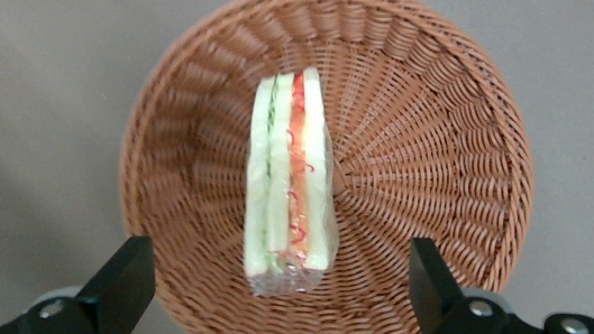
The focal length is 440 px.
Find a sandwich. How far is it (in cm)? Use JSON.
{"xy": [286, 177], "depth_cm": 26.4}
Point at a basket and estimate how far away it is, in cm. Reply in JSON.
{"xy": [428, 131], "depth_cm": 34.4}
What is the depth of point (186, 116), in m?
0.338
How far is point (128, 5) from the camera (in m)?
0.357
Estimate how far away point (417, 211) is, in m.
0.345
